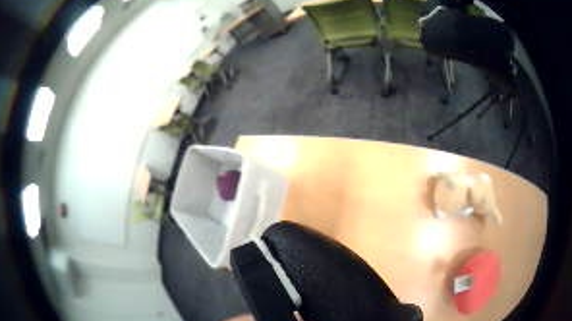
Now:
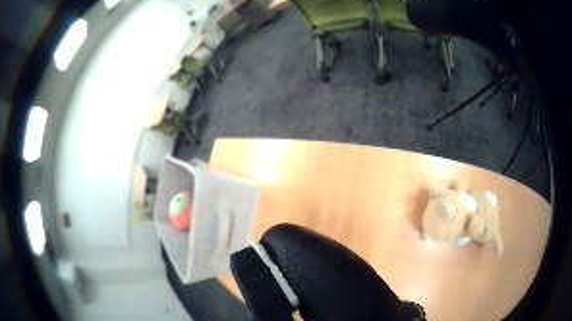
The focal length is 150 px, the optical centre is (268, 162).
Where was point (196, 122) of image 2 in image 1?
[203, 126]
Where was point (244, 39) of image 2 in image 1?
[255, 49]
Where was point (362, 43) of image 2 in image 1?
[370, 59]
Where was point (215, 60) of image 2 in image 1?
[225, 67]
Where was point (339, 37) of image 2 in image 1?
[348, 52]
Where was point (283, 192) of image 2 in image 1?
[312, 180]
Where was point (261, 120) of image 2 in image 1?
[271, 127]
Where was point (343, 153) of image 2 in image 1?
[365, 146]
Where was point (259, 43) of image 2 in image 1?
[270, 54]
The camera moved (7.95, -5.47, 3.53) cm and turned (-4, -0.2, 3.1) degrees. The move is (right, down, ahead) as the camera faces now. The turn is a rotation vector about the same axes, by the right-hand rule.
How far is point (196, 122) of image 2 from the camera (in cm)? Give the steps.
Same point in image 1: (203, 126)
Lens distortion: too large to triangulate
Depth ≈ 229.5 cm
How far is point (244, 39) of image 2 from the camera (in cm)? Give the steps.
Same point in image 1: (255, 49)
Lens distortion: too large to triangulate
Depth ≈ 247.0 cm
